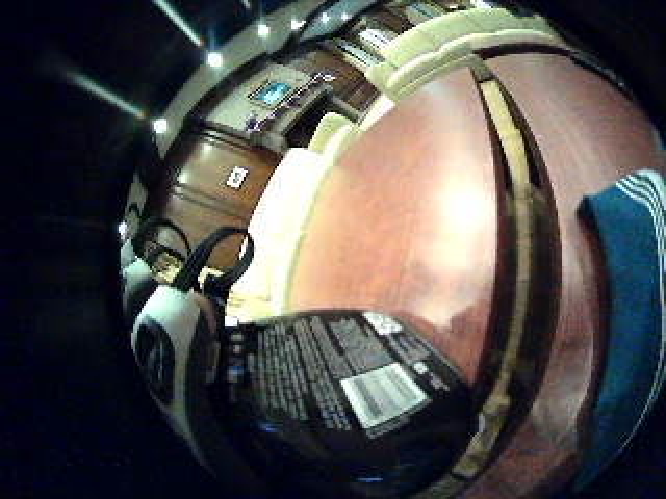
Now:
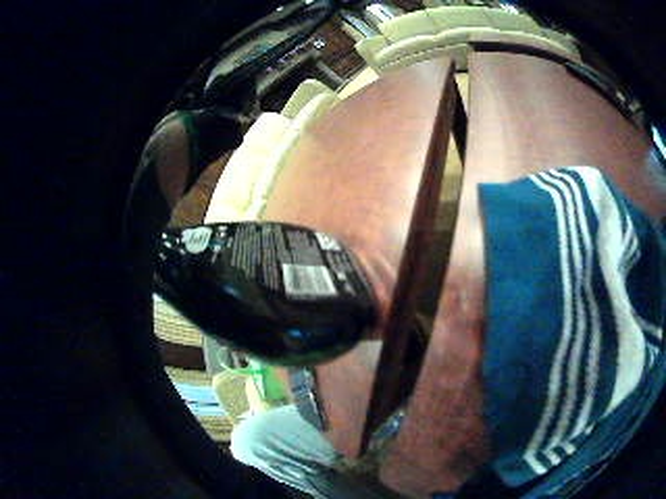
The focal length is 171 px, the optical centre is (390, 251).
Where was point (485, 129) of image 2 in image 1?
[543, 143]
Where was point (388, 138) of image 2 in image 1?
[436, 161]
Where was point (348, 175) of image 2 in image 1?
[396, 206]
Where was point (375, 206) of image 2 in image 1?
[440, 243]
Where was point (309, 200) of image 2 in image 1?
[348, 236]
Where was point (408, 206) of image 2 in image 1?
[486, 241]
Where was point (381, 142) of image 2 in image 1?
[430, 166]
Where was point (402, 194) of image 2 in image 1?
[474, 226]
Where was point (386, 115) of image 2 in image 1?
[425, 137]
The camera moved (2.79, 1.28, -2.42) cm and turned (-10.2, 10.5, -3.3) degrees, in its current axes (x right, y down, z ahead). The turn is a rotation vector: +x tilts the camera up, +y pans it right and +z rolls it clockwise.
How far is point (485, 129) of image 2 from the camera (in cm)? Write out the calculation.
Match in image 1: (543, 143)
Lens distortion: too large to triangulate
Depth by eye ≈ 10.7 cm
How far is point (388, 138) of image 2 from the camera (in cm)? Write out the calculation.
Match in image 1: (436, 161)
Lens distortion: too large to triangulate
Depth by eye ≈ 16.4 cm
